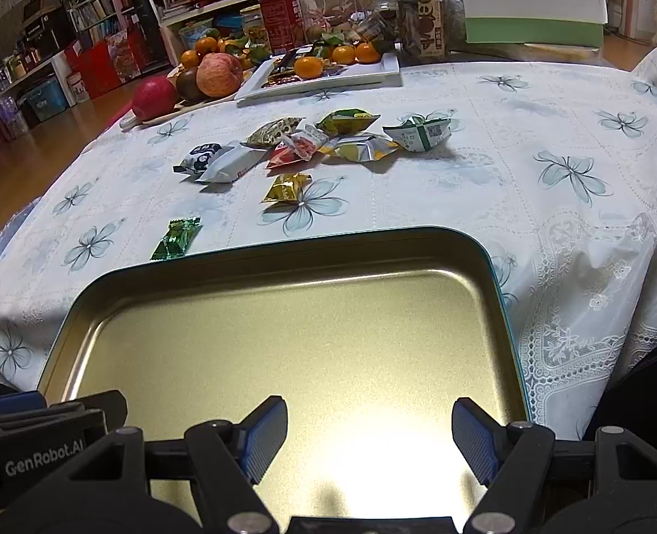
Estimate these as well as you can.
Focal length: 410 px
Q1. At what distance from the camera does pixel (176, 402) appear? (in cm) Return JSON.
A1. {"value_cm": 24.4}

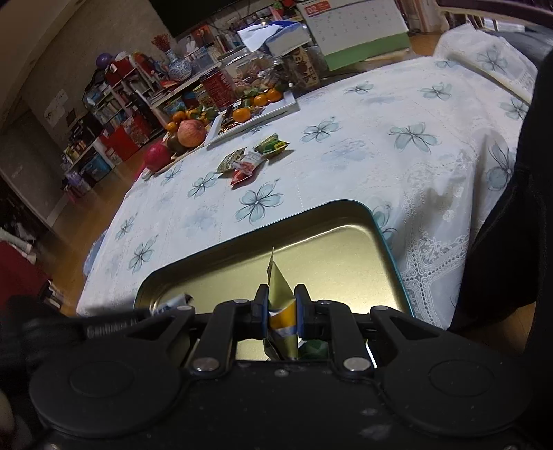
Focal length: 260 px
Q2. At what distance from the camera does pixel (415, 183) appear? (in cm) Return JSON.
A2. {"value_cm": 25.4}

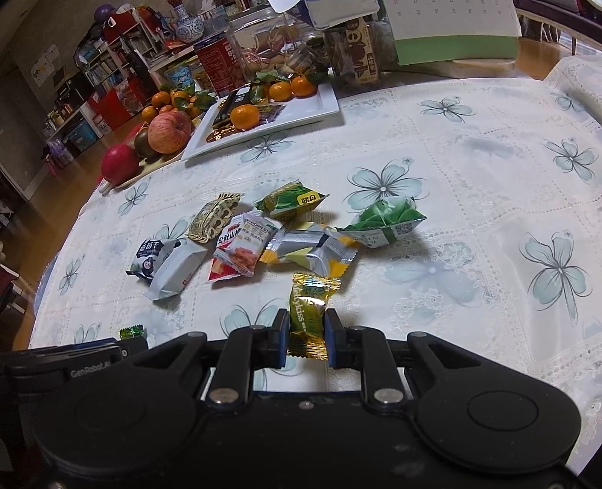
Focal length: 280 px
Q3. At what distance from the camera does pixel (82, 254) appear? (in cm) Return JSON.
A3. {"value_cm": 37.3}

